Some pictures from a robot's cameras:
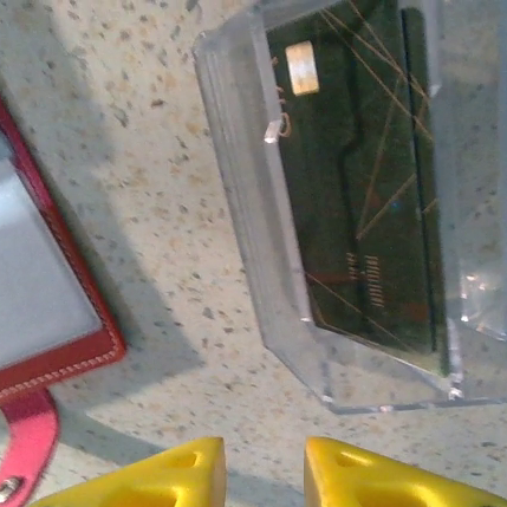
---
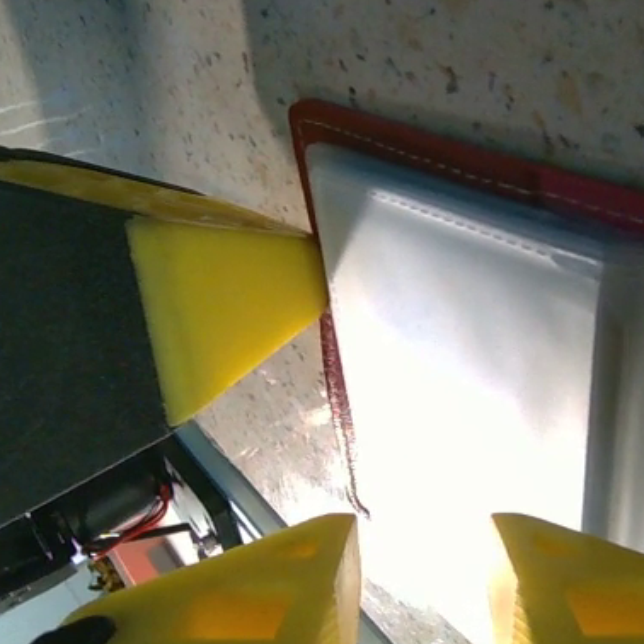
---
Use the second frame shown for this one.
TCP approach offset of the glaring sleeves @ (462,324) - 1.6 centimeters
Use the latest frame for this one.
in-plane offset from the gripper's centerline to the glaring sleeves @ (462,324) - right by 0.6 centimeters, then up by 2.6 centimeters
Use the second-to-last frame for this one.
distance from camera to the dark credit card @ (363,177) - 11.1 centimeters
